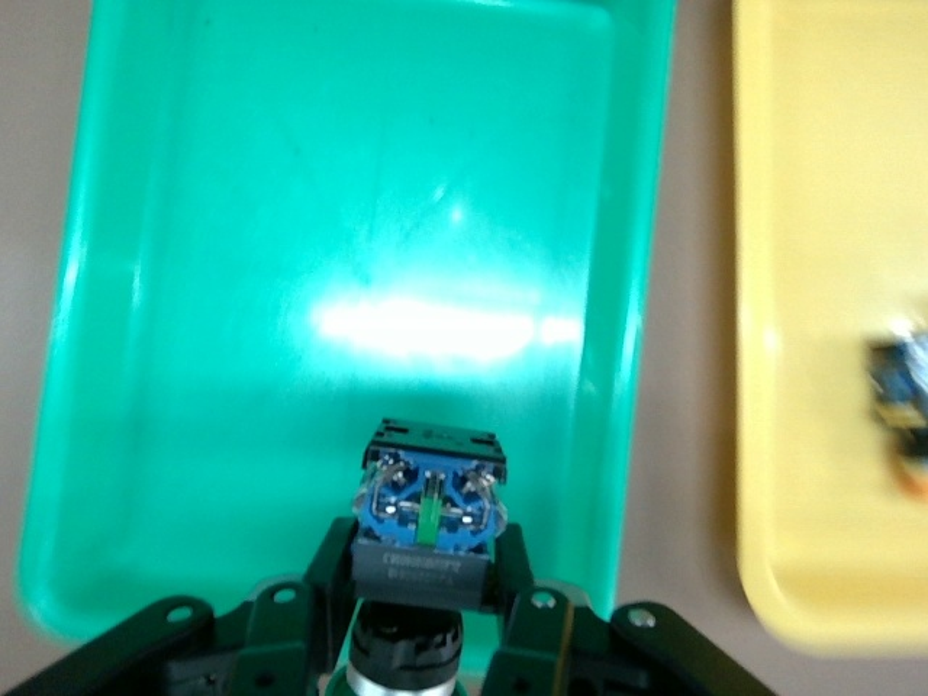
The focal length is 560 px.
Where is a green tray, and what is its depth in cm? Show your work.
Pixel: (290, 218)
Edge pixels: (59, 289), (639, 347)
Size in the image = √((639 - 59)² + (347 - 289)²) = 583 px
Real size ≈ 24.7 cm
Distance = focal length · real size / size in the image = 560 · 24.7 / 583 = 23.7 cm
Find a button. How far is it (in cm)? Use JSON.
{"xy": [431, 500], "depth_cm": 13.8}
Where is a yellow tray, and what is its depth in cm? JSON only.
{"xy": [812, 290], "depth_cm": 27.3}
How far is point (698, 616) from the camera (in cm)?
26.7
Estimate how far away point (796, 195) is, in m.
0.27
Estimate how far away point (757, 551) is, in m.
0.24
